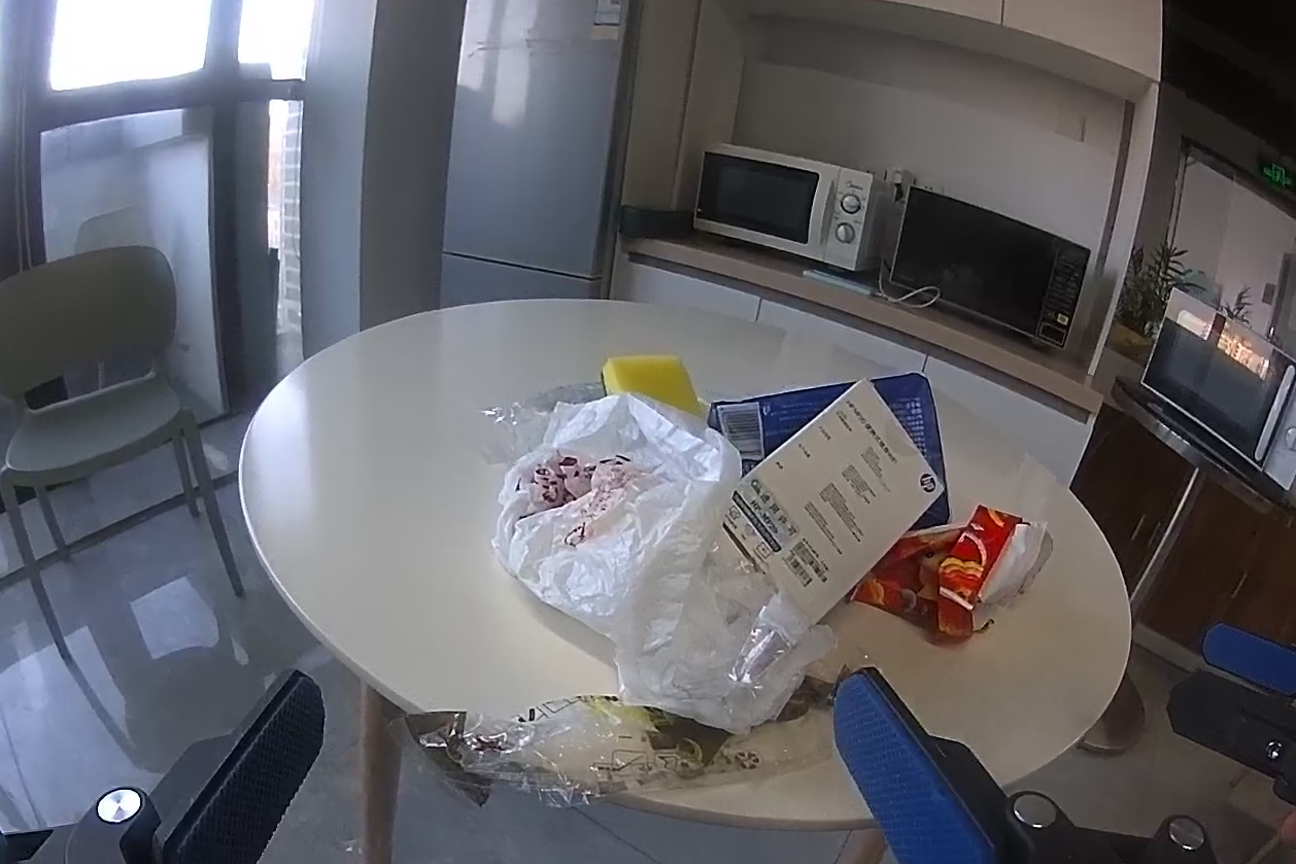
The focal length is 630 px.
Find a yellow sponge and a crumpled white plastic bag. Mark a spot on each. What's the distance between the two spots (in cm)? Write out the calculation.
Yellow sponge: at (652, 374), depth ≈ 39.1 cm
Crumpled white plastic bag: at (611, 513), depth ≈ 25.4 cm
Difference in the image plane ≈ 9.1 cm
Depth difference = 39.1 - 25.4 = 13.7 cm
Distance = √(difference in the image plane² + depth difference²) = √(9.1² + 13.7²) = 16.4 cm
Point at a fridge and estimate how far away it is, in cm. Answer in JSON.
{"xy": [539, 142], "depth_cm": 134.6}
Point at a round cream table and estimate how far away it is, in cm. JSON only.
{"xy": [384, 482], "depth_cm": 37.5}
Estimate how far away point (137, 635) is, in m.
1.093
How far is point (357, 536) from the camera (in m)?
0.325
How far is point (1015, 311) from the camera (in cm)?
105.8
